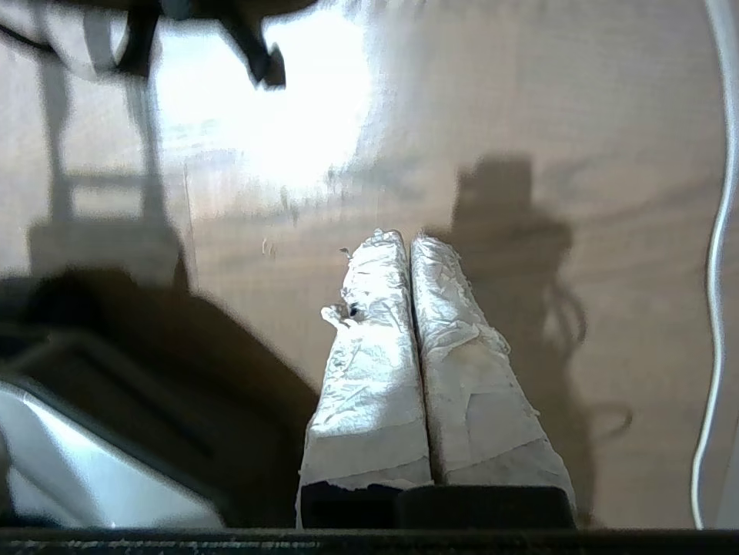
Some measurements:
Distance of the spot at pixel (x=263, y=412) from the lens? I need it in cm. Number only.
58.4
the depth at the spot at pixel (x=159, y=421)? I need it in cm. Number only.
34.7
Compute the norm of the vector from the spot at pixel (x=168, y=81) to the spot at pixel (x=280, y=203). I need it in cm. Number only.
15.8
The spot at pixel (x=21, y=479) — depth? I need it in cm. Number only.
30.6
Find the distance between the spot at pixel (x=48, y=169) and the camera. I need it in cm. Number only.
50.8
Is the spot at pixel (x=168, y=81) at less than 80 centimeters from the camera? Reply YES or NO.
YES.
What depth would a depth sensor at the camera report for the spot at pixel (x=668, y=170)? I need it in cm. Number only.
49.7
the depth at the spot at pixel (x=280, y=203)? I need it in cm. Number only.
51.3
